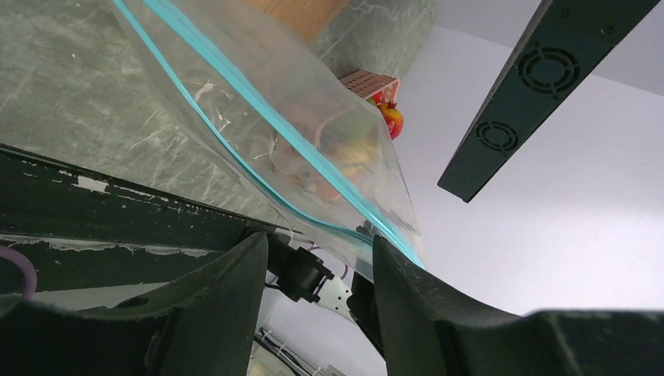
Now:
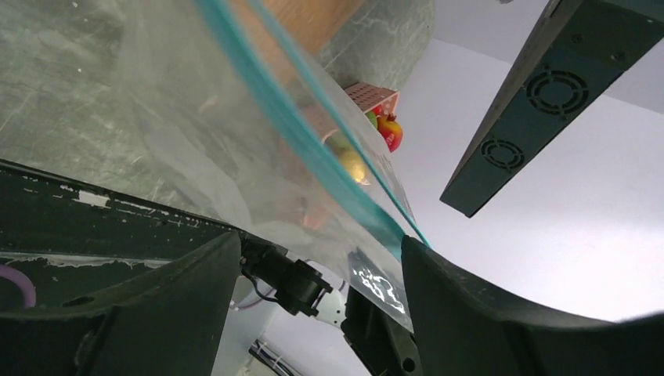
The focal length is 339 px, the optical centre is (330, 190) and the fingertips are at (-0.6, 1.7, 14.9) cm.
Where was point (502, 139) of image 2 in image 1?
[496, 121]
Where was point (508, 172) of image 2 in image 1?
[503, 155]
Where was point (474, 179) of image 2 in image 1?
[470, 163]
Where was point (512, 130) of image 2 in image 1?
[505, 110]
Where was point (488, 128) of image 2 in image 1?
[483, 109]
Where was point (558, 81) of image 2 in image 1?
[549, 59]
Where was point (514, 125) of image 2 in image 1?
[508, 106]
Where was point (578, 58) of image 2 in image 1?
[568, 33]
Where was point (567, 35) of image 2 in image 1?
[556, 10]
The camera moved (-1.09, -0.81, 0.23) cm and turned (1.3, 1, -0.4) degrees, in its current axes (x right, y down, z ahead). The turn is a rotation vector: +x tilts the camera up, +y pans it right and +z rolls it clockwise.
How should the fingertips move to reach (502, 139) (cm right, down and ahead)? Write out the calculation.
Same point in image 1: (496, 121)
Lens distortion: small
With the camera's turn undone = (496, 121) rotated by (-1.3, -1, 0.4) degrees = (488, 131)
Disparity in x = 488 - 502 = -14 px
Pixels from centre = 488 - 330 = 158 px
Depth = (focal length * move right - pixels from centre * move ahead) / disparity = (339 * (-1.09) - 158 * 0.23) / (-14) = (-369.51 - 36.34) / (-14) = -405.85 / (-14) = 29.0 cm
Right of the camera = (x - centre x) * depth / focal length = (502 - 330) * 29.0 / 339 = 14.7 cm
Down from the camera = (y - centre y) * depth / focal length = (139 - 190) * 29.0 / 339 = -4.4 cm
Offset = (right, down, depth) - fingertips = (14.7, -4.4, 29.0) - (-0.6, 1.7, 14.9) = (15.3, -6.1, 14.1) cm
Is that point where the fingertips would close? no
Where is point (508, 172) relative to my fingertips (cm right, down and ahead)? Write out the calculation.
Same point in image 1: (503, 155)
Lens distortion: small
With the camera's turn undone = (503, 155) rotated by (-1.3, -1, 0.4) degrees = (495, 164)
Disparity in x = 495 - 508 = -13 px
Pixels from centre = 495 - 330 = 165 px
Depth = (focal length * move right - pixels from centre * move ahead) / disparity = (339 * (-1.09) - 165 * 0.23) / (-13) = (-369.51 - 37.95) / (-13) = -407.46 / (-13) = 31.3 cm
Right of the camera = (x - centre x) * depth / focal length = (508 - 330) * 31.3 / 339 = 16.4 cm
Down from the camera = (y - centre y) * depth / focal length = (172 - 190) * 31.3 / 339 = -1.7 cm
Offset = (right, down, depth) - fingertips = (16.4, -1.7, 31.3) - (-0.6, 1.7, 14.9) = (17.0, -3.4, 16.4) cm
Is that point where the fingertips would close? no
